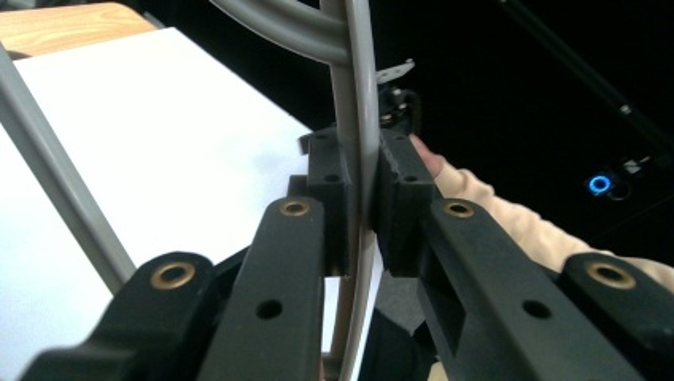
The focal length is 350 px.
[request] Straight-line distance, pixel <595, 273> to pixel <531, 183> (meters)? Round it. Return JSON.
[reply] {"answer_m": 1.53}
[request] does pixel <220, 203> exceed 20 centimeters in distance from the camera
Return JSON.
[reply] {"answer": true}
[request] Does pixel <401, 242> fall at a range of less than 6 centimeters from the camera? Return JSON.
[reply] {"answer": false}
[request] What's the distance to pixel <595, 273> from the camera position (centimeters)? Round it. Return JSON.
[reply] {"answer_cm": 6}
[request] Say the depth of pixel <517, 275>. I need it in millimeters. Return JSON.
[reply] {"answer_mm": 59}
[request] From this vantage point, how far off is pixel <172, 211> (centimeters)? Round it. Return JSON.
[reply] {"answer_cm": 37}
